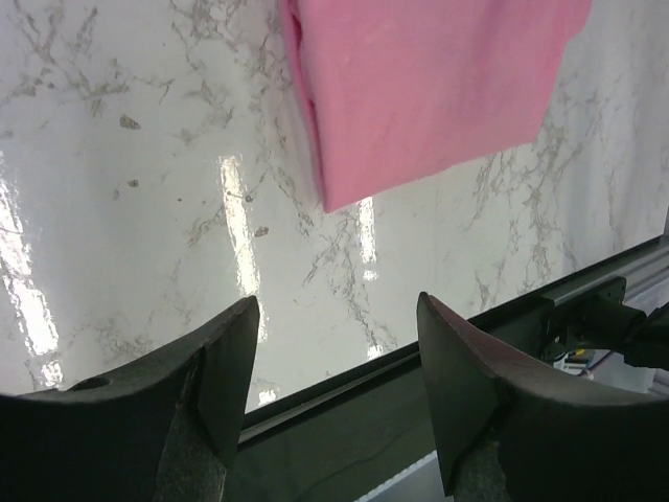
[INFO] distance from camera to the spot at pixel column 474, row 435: 8.7 cm
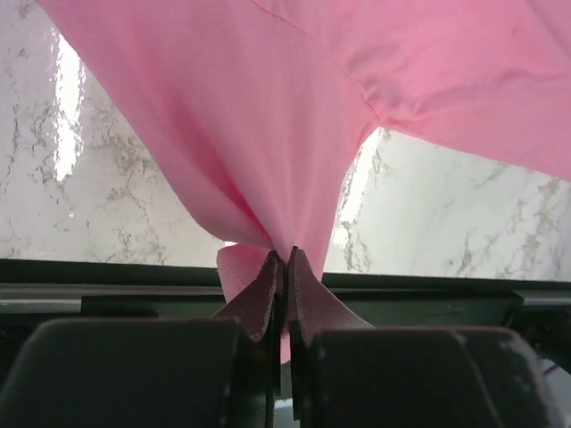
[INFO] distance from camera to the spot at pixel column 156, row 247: 24.2 cm
